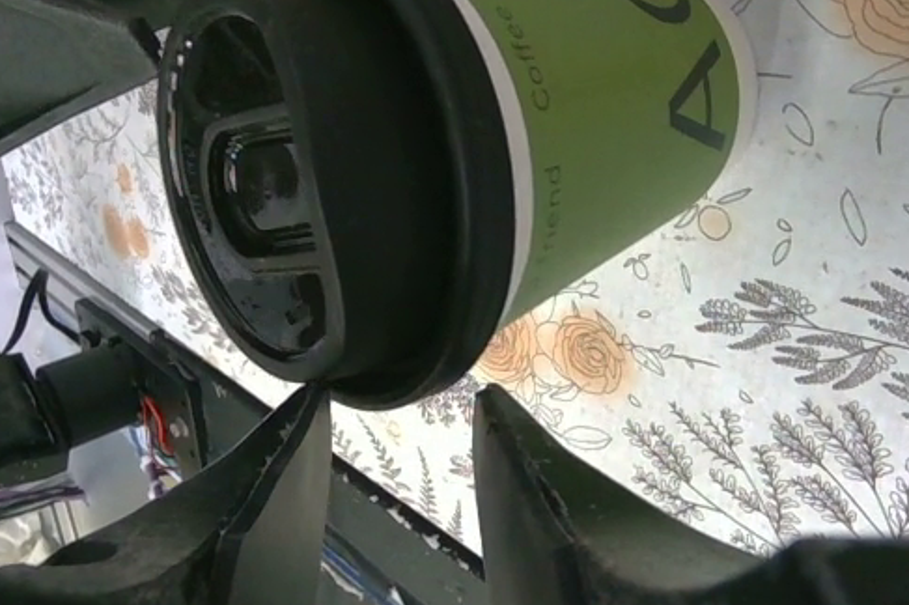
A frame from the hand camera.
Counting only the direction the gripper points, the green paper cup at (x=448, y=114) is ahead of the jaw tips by 10 mm.
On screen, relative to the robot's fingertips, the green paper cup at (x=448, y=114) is higher.
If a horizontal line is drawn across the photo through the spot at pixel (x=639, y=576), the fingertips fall above it.
